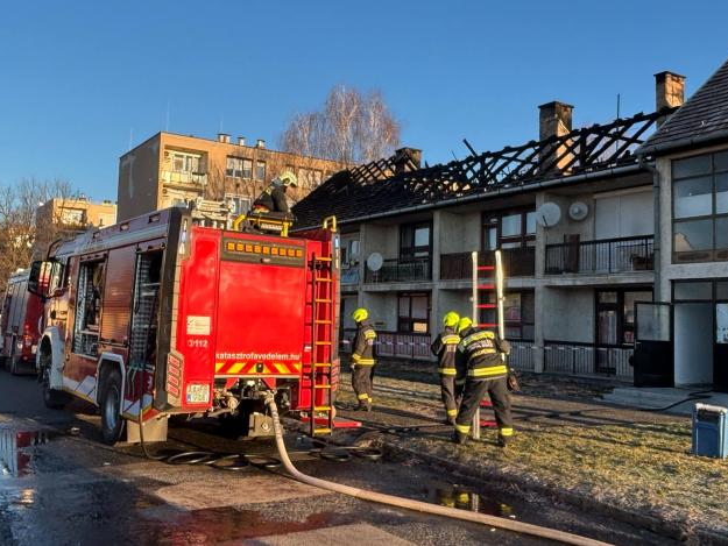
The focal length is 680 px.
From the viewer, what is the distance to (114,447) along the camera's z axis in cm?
854

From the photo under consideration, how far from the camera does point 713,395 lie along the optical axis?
13719 mm

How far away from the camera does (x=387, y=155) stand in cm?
3831

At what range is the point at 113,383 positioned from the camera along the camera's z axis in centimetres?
876

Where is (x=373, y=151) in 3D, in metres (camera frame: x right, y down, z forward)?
(0.52, -6.89, 38.41)

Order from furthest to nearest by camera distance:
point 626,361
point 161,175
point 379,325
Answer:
point 161,175 > point 379,325 > point 626,361

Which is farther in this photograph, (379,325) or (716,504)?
(379,325)

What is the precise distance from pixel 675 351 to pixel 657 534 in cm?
1016

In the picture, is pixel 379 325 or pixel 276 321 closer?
pixel 276 321

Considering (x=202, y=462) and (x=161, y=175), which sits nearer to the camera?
(x=202, y=462)

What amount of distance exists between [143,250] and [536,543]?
5539mm

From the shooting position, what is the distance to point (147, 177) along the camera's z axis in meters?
48.0

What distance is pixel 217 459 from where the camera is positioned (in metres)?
7.93

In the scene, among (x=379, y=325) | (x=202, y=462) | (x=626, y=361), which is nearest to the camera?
(x=202, y=462)

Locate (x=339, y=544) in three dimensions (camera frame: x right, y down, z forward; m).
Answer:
(-0.18, 2.03, 5.06)

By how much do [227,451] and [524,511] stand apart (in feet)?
13.2

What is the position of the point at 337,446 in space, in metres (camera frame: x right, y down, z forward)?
(-0.38, 2.44, 9.48)

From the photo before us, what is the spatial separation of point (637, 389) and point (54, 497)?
471 inches

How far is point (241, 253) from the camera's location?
326 inches

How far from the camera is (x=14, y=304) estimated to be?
18.8 metres

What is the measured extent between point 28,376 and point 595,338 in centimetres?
1578

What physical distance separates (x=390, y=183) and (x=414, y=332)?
6.25 metres

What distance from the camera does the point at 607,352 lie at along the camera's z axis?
60.0 ft
